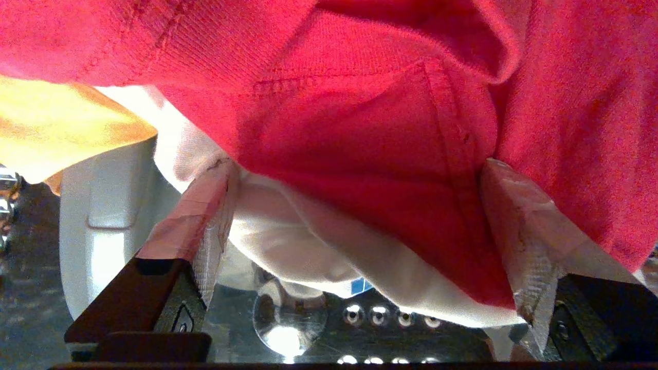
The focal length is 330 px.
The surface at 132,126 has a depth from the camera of 12.4 centimetres.
